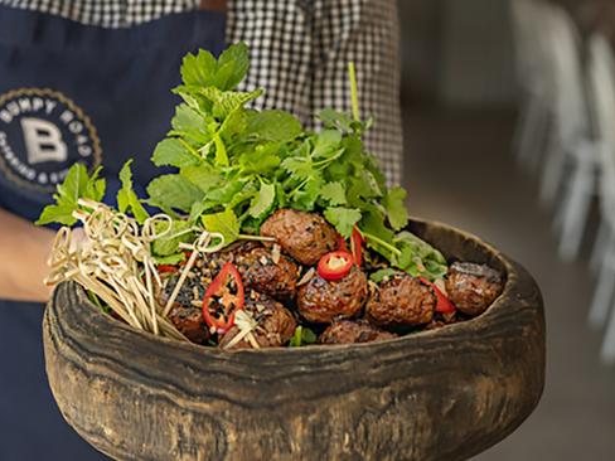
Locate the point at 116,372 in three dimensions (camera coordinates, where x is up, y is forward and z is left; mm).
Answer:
(-76, 533, 102)

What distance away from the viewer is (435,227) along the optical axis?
75cm

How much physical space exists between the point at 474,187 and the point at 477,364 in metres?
4.96

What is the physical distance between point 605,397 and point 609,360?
265 mm

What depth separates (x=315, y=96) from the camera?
3.69ft

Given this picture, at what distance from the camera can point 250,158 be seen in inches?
24.6

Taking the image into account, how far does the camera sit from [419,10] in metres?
7.72

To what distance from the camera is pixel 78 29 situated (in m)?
1.11

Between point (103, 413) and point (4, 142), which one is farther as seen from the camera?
point (4, 142)

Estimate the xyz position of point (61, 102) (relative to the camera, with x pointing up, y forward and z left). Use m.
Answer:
(0.14, 1.10, 0.27)

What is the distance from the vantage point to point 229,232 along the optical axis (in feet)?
2.00

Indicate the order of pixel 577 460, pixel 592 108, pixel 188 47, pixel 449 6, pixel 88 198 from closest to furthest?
pixel 88 198
pixel 188 47
pixel 577 460
pixel 592 108
pixel 449 6

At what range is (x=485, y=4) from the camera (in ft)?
24.8

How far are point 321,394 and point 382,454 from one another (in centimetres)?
5

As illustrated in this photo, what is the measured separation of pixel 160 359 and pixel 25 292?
55cm

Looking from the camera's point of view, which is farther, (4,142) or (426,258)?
(4,142)

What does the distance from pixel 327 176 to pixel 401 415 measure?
0.60 ft

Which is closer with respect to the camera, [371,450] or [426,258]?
[371,450]

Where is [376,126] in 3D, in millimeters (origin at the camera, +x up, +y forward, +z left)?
(117, 1122, -77)

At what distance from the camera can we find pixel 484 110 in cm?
754

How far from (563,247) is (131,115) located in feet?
11.7

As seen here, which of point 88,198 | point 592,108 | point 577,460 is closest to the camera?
point 88,198

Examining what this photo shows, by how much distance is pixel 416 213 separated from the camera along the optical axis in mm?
4852
